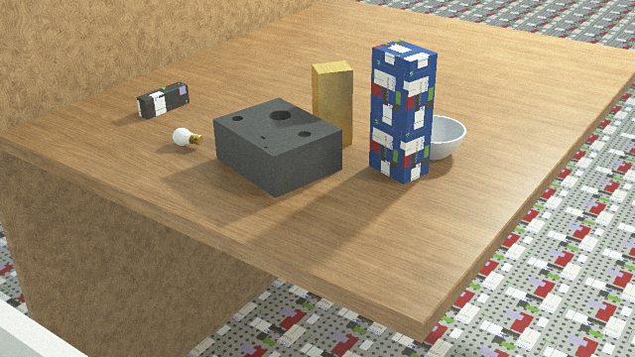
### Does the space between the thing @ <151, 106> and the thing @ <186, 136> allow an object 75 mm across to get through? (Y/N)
Y

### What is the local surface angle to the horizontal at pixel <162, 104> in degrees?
90 degrees

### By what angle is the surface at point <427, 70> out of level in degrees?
90 degrees

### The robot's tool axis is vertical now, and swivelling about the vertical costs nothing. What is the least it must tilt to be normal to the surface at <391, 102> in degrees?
90 degrees

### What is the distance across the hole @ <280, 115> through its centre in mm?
37 mm

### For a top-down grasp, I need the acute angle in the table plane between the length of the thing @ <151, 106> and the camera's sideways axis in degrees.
49 degrees

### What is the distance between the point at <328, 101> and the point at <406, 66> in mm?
186 mm

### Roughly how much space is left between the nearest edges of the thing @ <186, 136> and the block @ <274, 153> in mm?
44 mm

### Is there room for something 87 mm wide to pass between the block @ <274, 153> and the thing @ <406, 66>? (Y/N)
N

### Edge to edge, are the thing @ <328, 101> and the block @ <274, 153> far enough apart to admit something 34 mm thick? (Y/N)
N

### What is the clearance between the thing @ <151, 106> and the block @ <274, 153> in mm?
206 mm

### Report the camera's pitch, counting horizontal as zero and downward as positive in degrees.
30 degrees

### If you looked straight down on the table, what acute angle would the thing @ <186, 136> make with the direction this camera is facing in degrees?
66 degrees

